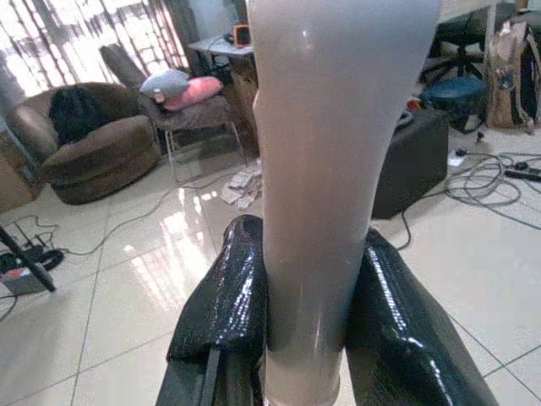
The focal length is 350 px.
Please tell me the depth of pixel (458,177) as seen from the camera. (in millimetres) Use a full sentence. Pixel (458,177) sits 1299 millimetres from the camera.
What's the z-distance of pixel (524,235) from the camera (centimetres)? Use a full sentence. From where the picture was taken, pixel (524,235) is about 100.8 centimetres away.
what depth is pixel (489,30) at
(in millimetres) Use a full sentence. The camera is separated from pixel (489,30) by 1422 millimetres.
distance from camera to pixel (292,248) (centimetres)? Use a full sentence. Pixel (292,248) is at a depth of 6.2 centimetres.
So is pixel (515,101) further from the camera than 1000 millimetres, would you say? yes
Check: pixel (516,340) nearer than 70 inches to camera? yes
